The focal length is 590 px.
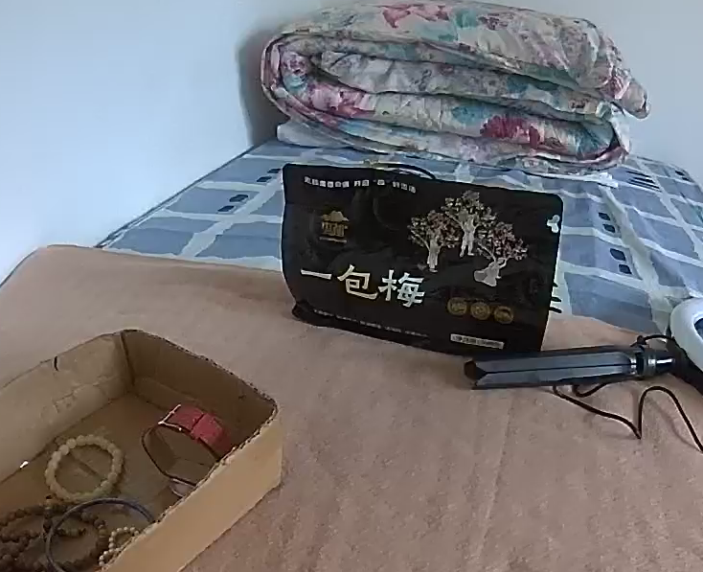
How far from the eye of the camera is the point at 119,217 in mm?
829

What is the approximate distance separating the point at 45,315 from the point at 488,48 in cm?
86.9

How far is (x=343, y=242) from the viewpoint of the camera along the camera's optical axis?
1.683 ft

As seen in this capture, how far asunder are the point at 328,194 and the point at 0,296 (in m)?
0.388

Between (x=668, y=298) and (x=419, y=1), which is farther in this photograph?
(x=419, y=1)

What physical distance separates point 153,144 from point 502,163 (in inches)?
25.51

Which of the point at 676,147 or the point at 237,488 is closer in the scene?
the point at 237,488

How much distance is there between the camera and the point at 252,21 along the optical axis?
45.65 inches

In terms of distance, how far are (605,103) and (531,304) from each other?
0.738m

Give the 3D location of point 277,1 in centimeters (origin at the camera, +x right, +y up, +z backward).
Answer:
(-14.5, 67.4, -126.0)

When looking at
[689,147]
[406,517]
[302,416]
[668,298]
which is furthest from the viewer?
[689,147]

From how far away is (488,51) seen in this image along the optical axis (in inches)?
39.90

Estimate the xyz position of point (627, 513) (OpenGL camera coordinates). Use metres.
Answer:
(0.199, -0.145, -0.358)

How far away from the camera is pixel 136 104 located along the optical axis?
2.730 ft

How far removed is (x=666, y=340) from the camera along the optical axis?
54.3cm

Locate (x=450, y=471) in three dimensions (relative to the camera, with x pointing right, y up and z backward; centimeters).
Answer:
(7.0, -12.4, -38.7)

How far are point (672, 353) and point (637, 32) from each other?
3.937ft

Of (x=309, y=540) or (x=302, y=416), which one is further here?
(x=302, y=416)

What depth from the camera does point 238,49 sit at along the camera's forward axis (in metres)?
1.121

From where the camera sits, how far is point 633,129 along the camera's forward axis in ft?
4.752

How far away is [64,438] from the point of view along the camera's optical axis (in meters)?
0.386

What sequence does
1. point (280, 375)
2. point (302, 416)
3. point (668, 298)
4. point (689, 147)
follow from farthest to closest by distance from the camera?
point (689, 147)
point (668, 298)
point (280, 375)
point (302, 416)

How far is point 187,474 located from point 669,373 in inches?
17.65
